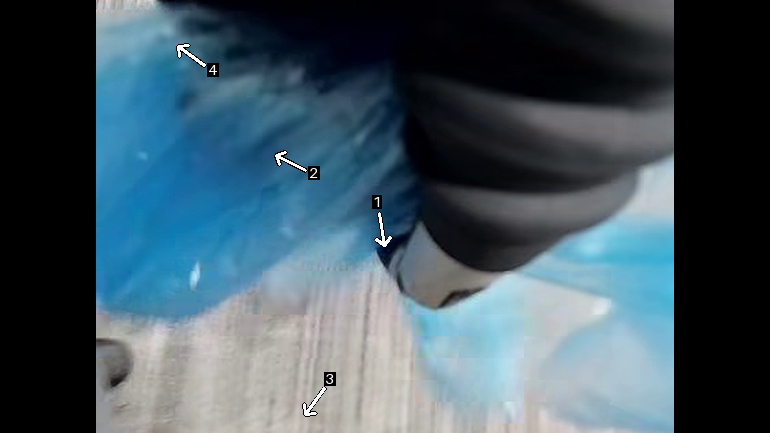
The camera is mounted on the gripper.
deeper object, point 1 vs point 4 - Point 1
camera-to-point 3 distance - 54.1 cm
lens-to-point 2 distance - 8.7 cm
